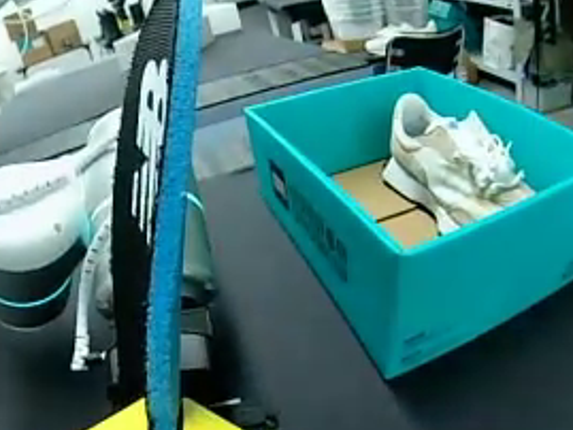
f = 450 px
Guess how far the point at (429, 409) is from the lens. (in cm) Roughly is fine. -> ~34 cm
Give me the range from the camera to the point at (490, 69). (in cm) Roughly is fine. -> ~310 cm
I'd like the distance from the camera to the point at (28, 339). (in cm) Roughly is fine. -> ~46 cm
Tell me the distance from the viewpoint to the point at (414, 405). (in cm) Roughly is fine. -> ~34 cm
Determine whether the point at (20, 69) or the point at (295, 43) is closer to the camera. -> The point at (295, 43)
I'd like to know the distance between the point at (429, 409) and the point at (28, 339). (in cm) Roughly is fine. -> ~45 cm
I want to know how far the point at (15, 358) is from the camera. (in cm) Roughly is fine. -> ~43 cm
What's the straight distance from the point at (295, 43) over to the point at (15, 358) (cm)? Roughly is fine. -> ~151 cm
